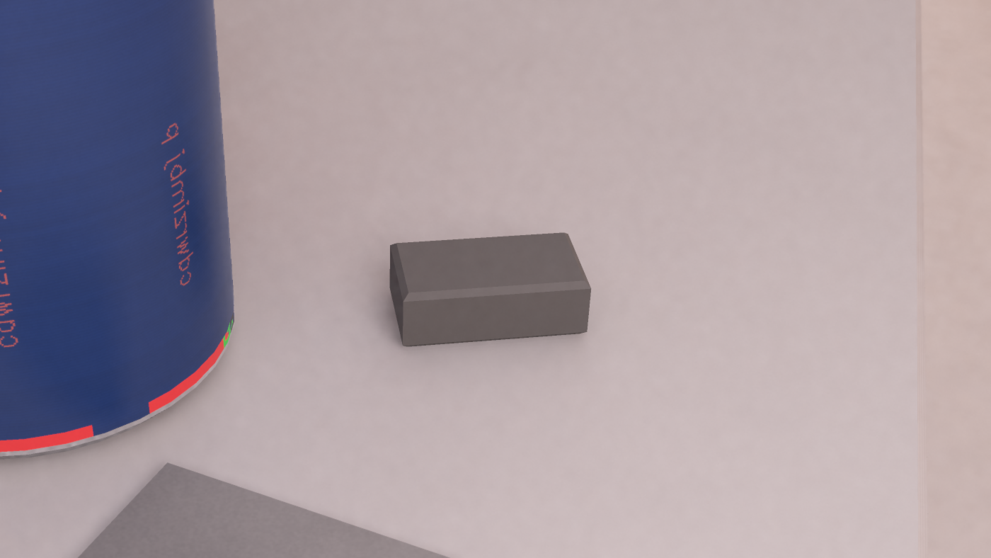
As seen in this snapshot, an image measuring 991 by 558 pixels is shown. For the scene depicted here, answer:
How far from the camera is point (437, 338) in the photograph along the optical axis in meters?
0.277

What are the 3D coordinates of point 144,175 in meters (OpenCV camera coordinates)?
(-0.055, -0.016, 0.228)

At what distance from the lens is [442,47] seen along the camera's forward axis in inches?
15.34

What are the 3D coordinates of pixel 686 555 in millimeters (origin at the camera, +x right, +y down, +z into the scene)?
(31, 44, 236)

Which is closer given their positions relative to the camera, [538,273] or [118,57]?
[118,57]

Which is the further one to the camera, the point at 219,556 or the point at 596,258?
the point at 596,258

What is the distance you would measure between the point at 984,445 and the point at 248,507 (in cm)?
110.5

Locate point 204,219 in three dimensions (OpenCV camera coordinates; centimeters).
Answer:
(-4.9, -1.0, 24.7)

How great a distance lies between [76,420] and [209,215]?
0.041m

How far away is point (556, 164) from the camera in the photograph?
34.0cm

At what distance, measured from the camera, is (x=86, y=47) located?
211 millimetres

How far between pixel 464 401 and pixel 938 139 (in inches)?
60.40

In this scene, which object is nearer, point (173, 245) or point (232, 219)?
point (173, 245)

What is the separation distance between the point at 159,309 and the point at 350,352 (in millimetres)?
45

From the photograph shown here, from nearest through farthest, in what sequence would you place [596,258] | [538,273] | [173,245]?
[173,245]
[538,273]
[596,258]

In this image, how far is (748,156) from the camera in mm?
347

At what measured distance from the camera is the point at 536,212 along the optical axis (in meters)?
0.322

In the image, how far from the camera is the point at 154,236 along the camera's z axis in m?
0.235

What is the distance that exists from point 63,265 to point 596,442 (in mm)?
95

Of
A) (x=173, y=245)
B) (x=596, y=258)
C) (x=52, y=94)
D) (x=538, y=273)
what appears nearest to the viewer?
(x=52, y=94)

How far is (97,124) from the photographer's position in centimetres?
21.8

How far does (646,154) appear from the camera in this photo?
1.135 feet

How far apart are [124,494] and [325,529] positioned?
3.5 centimetres
